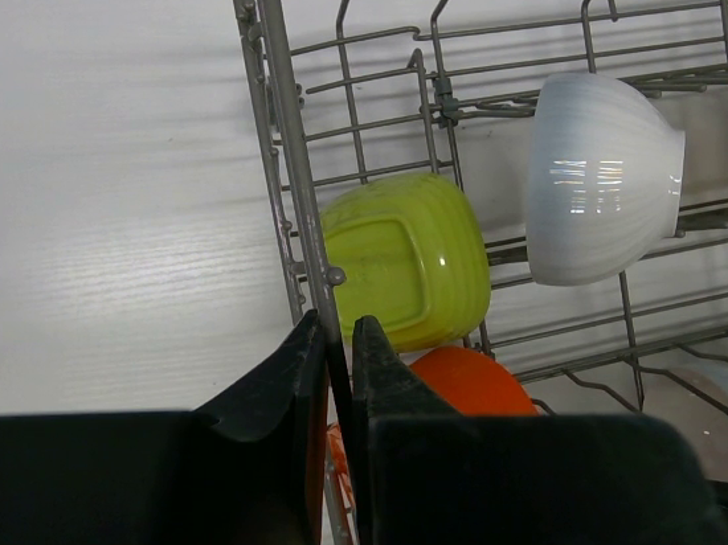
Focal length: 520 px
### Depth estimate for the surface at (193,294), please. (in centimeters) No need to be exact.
It's 35 cm away.

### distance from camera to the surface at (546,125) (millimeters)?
Close to 244 mm.

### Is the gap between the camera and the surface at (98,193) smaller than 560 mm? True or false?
true

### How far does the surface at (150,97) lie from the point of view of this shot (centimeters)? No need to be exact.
The surface at (150,97) sits about 34 cm away.

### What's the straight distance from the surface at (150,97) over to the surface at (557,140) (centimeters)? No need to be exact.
About 26 cm apart.

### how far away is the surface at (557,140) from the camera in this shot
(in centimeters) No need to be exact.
It's 24 cm away.

